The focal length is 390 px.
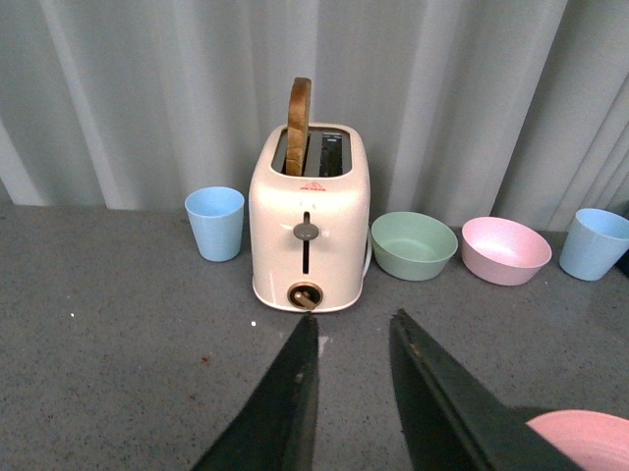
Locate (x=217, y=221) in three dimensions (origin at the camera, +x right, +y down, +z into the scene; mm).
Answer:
(-121, -25, 493)

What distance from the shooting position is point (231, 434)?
6.0 cm

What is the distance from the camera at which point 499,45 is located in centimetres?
48.4

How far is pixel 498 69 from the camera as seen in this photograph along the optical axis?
1.627ft

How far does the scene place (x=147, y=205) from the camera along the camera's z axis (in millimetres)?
661

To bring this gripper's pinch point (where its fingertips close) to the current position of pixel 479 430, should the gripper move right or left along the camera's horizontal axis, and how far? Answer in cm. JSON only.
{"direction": "right", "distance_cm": 1.7}

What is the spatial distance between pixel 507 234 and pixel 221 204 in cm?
42.5

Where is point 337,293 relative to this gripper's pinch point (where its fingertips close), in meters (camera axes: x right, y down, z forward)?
(0.017, 0.037, 0.338)

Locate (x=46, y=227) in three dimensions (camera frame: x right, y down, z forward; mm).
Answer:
(-418, -22, 607)

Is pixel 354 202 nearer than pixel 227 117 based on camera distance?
Yes

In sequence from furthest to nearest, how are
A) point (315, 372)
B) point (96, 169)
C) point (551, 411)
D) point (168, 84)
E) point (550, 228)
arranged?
point (550, 228) > point (96, 169) > point (168, 84) > point (551, 411) > point (315, 372)

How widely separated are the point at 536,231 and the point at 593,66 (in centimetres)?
26.3

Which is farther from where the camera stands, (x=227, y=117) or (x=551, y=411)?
(x=227, y=117)

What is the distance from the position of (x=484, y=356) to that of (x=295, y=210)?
0.867 feet

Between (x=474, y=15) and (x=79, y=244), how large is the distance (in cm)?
62.3

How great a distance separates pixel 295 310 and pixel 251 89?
12.69 inches

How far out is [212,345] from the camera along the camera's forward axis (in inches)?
16.84

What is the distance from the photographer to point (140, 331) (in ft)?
1.446

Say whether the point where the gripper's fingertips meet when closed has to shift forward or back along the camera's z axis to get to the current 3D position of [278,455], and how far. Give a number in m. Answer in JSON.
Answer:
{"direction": "back", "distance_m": 0.045}

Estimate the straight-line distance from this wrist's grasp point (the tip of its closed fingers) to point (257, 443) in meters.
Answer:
0.047

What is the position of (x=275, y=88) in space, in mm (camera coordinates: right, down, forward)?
(-54, -214, 549)

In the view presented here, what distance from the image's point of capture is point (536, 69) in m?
0.486

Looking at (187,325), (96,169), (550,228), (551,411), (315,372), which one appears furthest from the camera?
(550,228)

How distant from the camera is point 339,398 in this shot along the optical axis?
1.250 feet

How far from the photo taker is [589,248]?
1.712 feet

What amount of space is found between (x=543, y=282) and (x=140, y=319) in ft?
1.742
